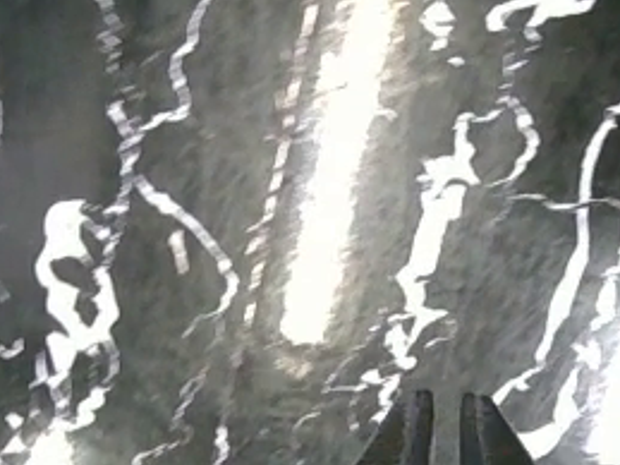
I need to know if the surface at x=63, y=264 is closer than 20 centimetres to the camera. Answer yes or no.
no

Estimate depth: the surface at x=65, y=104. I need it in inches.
10.2 inches

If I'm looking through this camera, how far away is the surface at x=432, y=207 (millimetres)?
223 millimetres

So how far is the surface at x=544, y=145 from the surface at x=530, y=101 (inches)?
0.4 inches

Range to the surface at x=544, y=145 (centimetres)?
20.8 centimetres

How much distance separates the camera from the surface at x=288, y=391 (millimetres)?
255 millimetres

